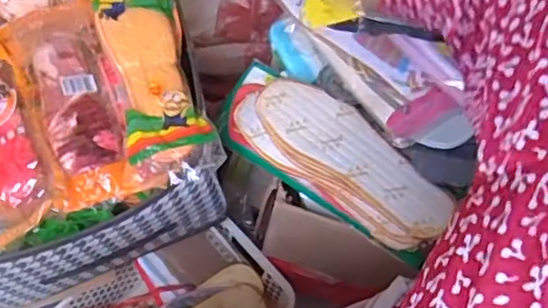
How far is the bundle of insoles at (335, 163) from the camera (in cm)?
62.1
